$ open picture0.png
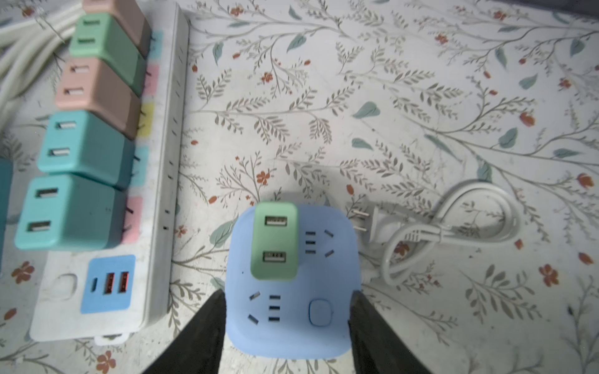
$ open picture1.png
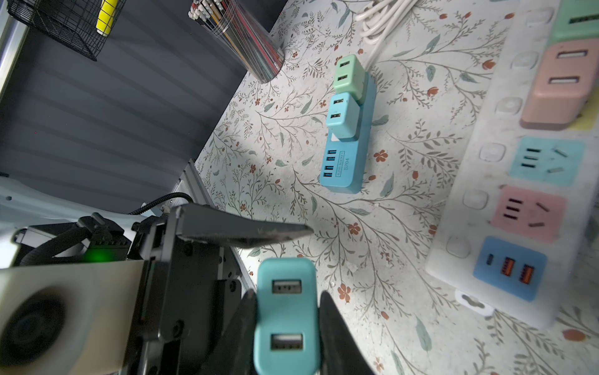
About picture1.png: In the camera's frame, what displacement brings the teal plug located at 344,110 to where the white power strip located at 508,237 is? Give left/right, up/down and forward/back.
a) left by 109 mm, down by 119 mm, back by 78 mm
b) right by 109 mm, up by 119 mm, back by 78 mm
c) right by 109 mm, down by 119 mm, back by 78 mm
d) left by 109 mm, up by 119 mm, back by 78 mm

c

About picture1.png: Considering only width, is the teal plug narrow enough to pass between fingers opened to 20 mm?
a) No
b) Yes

a

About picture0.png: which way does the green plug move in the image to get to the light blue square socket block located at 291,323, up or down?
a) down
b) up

a

